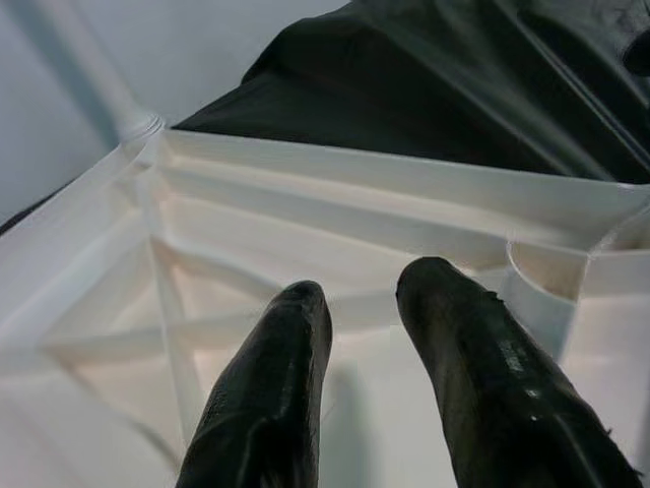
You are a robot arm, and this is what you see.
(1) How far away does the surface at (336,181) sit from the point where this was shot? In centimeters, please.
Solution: I'd say 27.6 cm.
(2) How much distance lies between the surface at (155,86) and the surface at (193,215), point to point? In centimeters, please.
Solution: Estimated: 27.6 cm.
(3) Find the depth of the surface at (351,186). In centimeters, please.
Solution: About 27.0 cm.
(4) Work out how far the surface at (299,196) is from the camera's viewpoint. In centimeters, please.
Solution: Close to 28.3 cm.
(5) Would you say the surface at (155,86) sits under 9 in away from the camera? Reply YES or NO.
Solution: NO.
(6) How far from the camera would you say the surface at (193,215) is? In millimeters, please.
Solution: 312 mm.
